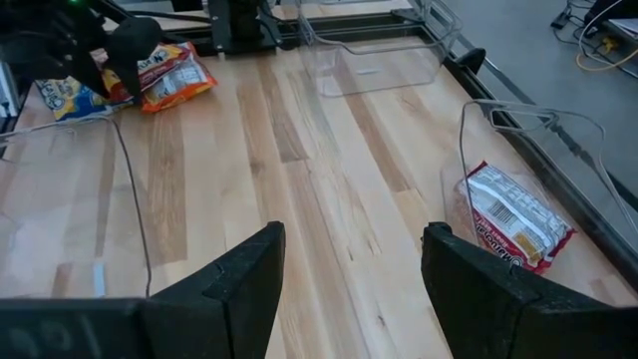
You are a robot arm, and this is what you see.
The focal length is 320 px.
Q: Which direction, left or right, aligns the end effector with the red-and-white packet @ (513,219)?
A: right
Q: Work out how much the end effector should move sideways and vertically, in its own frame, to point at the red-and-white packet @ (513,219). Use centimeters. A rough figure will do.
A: right by 20 cm, down by 11 cm
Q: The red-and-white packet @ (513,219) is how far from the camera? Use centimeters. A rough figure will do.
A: 35 cm
